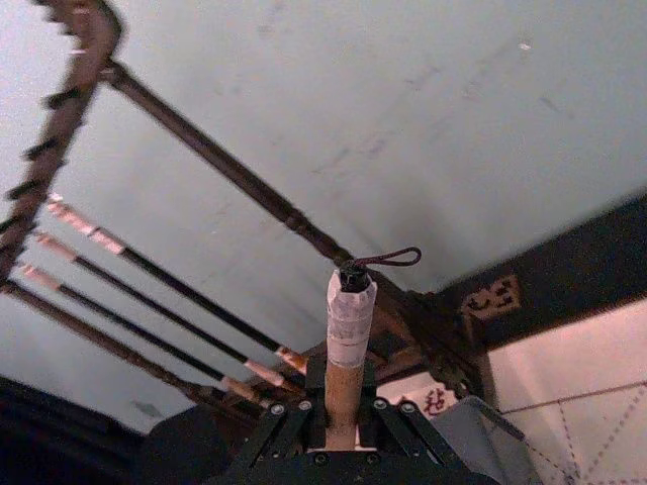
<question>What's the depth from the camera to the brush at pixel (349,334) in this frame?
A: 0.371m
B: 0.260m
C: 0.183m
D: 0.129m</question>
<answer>D: 0.129m</answer>
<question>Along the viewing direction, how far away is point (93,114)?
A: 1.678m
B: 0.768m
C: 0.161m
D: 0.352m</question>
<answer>D: 0.352m</answer>
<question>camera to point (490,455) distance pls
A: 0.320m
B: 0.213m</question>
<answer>B: 0.213m</answer>
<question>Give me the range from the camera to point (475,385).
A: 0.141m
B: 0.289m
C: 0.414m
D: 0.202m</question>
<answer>B: 0.289m</answer>
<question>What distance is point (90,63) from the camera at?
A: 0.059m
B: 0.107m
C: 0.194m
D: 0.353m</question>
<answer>C: 0.194m</answer>
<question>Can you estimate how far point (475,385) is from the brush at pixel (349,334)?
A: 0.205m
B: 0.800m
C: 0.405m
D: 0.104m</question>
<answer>A: 0.205m</answer>
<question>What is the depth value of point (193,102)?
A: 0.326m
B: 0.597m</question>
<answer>A: 0.326m</answer>
